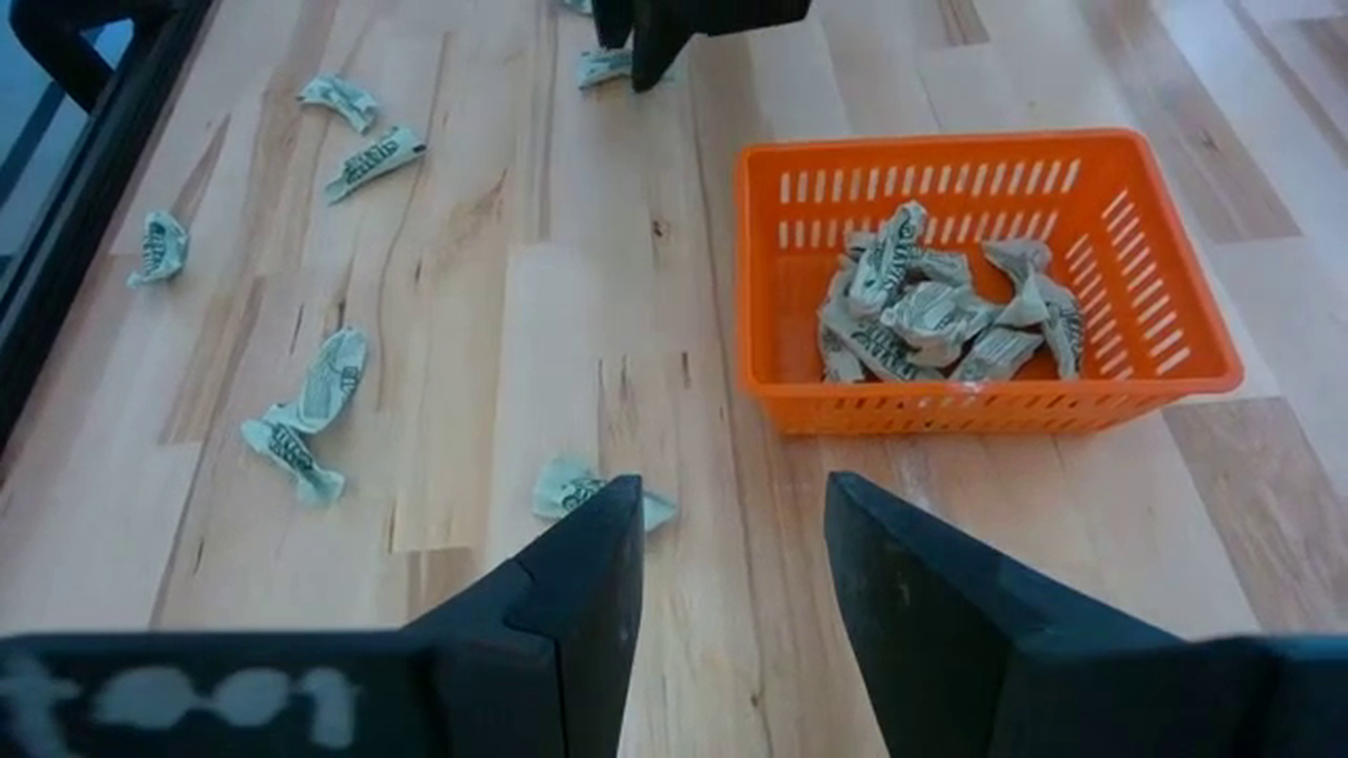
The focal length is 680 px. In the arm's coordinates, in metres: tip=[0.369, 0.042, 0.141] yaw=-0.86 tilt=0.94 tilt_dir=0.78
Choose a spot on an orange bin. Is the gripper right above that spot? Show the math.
Orange bin: pixel (1064, 188)
Spot straight below the gripper: (754, 677)
Offset right in the image ≈ 0.137 m
Offset up in the image ≈ 0.173 m
Image right, in the arm's axes = (cos(yaw), sin(yaw)) = (cos(-0.86), sin(-0.86)) = (0.652, -0.758)
Image up, in the arm's axes = (-sin(yaw), cos(yaw)) = (0.758, 0.652)
Move = offset right × image right + offset up × image up = 0.137 × (0.652, -0.758) + 0.173 × (0.758, 0.652) = (0.220, 0.009) m
Target = tip + move = (0.369, 0.042) + (0.220, 0.009) = (0.589, 0.051) m
Length of the move = √(0.220² + 0.009²) = 0.220 m
Lined up (within 0.02 m)? 0.220 ≥ 0.02, so no
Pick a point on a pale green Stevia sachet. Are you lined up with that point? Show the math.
Pale green Stevia sachet: pixel (401, 146)
Spot straight below the gripper: (754, 677)
Offset right in the image ≈ -0.170 m
Offset up in the image ≈ 0.262 m
Image right, in the arm's axes = (cos(yaw), sin(yaw)) = (cos(-0.86), sin(-0.86)) = (0.652, -0.758)
Image up, in the arm's axes = (-sin(yaw), cos(yaw)) = (0.758, 0.652)
Move = offset right × image right + offset up × image up = -0.170 × (0.652, -0.758) + 0.262 × (0.758, 0.652) = (0.088, 0.300) m
Target = tip + move = (0.369, 0.042) + (0.088, 0.300) = (0.457, 0.342) m
Length of the move = √(0.088² + 0.300²) = 0.313 m
Lined up (within 0.02 m)? 0.313 ≥ 0.02, so no
